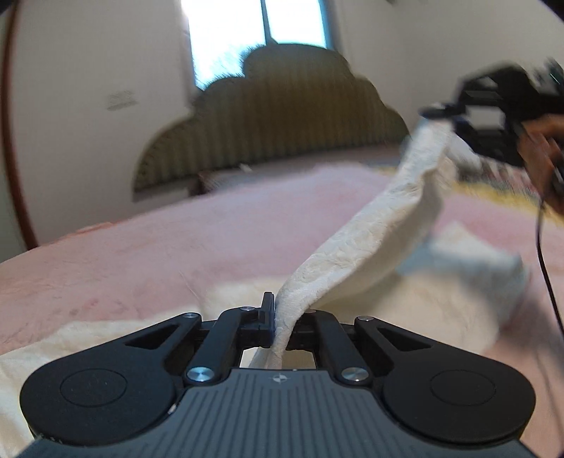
<question>depth check: the spot at pixel [329, 125] beyond the spot at pixel [155, 185]? (Y/N)</question>
<answer>Y</answer>
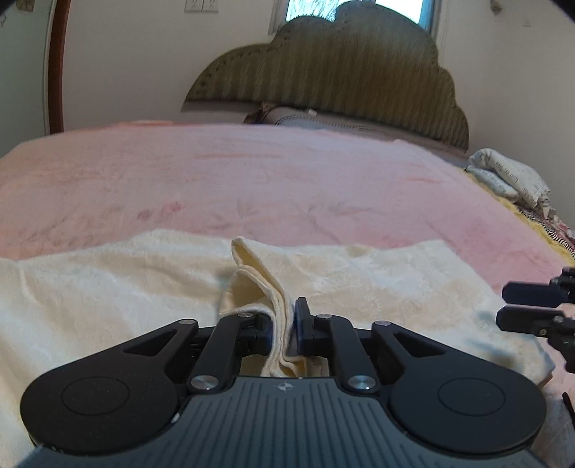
<question>depth check: the spot at pixel [404, 368] beyond the spot at pixel [196, 49]? (Y/N)</question>
<answer>N</answer>
